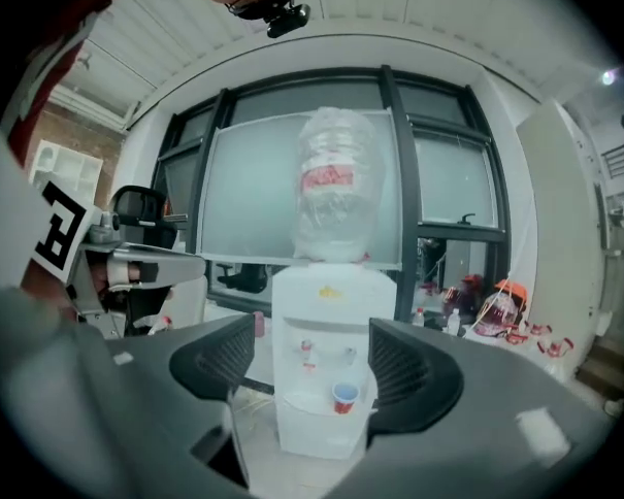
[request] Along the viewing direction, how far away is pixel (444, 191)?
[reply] approx. 0.874 metres
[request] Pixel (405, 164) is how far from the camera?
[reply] approx. 0.844 metres
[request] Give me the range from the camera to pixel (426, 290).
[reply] approx. 1.093 metres
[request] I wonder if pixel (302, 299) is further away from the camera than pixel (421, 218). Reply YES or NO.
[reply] NO
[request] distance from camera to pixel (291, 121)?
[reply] approx. 1.052 metres
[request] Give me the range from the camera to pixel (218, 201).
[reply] approx. 1.175 metres
